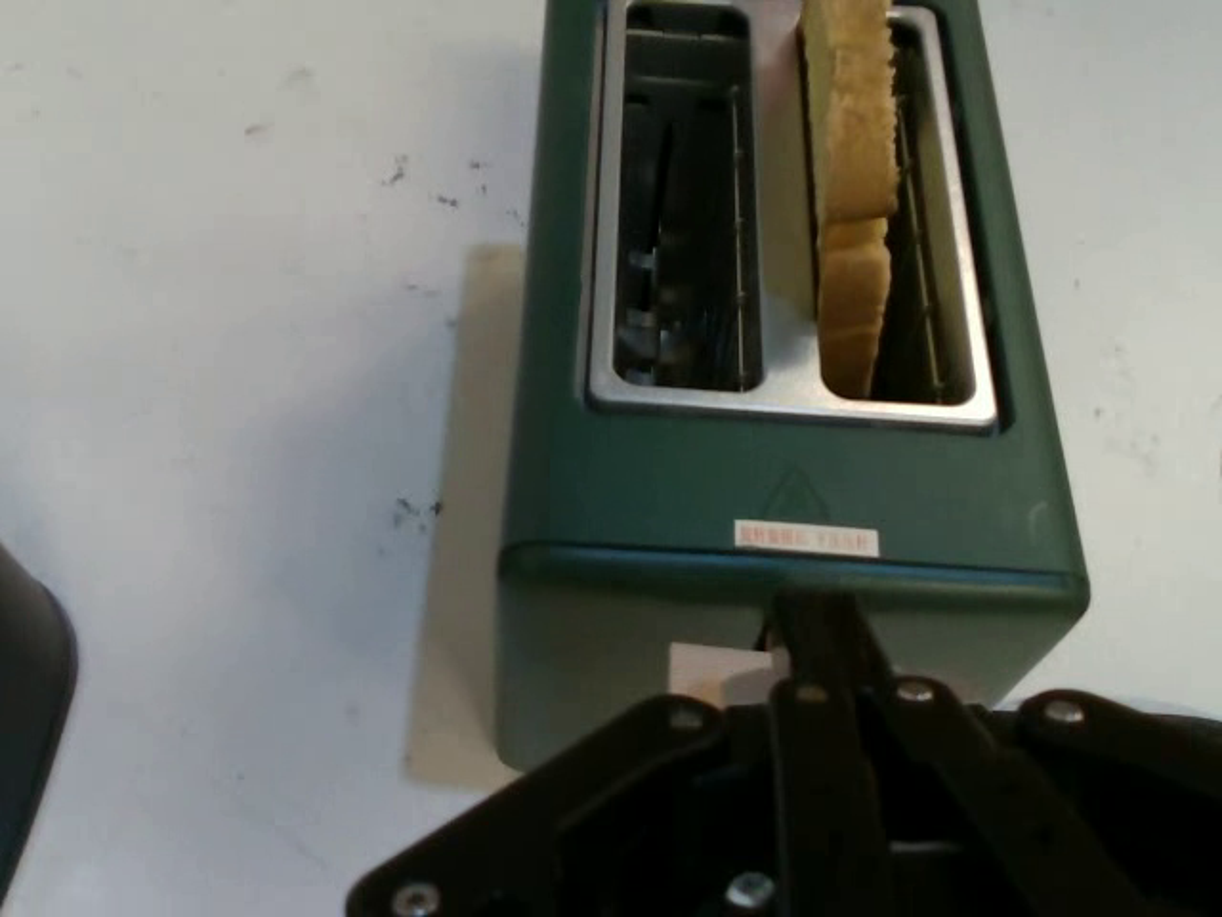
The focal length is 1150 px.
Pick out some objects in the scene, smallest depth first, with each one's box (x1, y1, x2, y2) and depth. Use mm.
1. bread slice: [802, 0, 899, 397], 246 mm
2. green toaster: [496, 0, 1088, 768], 248 mm
3. black plastic object: [0, 546, 76, 902], 363 mm
4. black plastic object: [615, 4, 762, 392], 379 mm

